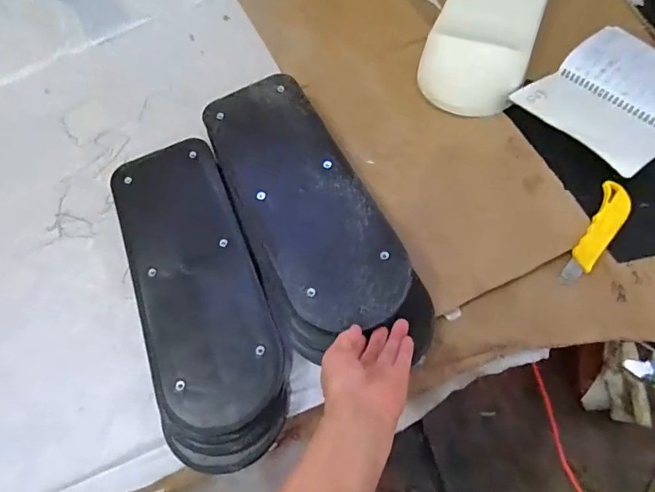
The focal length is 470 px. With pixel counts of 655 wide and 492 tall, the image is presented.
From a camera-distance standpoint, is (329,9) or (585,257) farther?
(329,9)

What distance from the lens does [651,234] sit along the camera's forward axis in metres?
0.621

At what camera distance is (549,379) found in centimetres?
114.4

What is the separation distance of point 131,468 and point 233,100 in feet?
1.664

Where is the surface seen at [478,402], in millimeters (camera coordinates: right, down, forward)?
(376, 390, 1165)

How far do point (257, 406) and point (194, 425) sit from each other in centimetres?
7.3

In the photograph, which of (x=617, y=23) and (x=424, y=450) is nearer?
(x=617, y=23)

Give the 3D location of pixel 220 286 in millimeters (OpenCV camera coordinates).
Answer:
(-135, 51, 606)

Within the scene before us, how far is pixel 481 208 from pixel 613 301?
0.202m

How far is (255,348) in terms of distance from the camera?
562mm

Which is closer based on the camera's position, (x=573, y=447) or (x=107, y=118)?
(x=107, y=118)

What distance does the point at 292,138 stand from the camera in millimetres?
664

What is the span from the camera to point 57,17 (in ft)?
2.791

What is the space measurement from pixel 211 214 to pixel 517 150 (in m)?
0.444

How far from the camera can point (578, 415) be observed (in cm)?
109.3

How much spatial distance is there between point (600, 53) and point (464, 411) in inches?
32.93

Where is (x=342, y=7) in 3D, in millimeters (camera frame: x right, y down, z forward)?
(27, -430, 853)

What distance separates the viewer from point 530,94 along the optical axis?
27.20 inches

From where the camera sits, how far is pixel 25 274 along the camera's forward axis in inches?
26.98

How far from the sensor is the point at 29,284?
67.9 centimetres

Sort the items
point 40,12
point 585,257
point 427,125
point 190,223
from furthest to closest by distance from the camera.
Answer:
1. point 40,12
2. point 427,125
3. point 190,223
4. point 585,257

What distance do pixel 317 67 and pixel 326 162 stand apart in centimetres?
26.1

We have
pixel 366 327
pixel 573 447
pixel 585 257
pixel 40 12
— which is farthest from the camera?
pixel 573 447
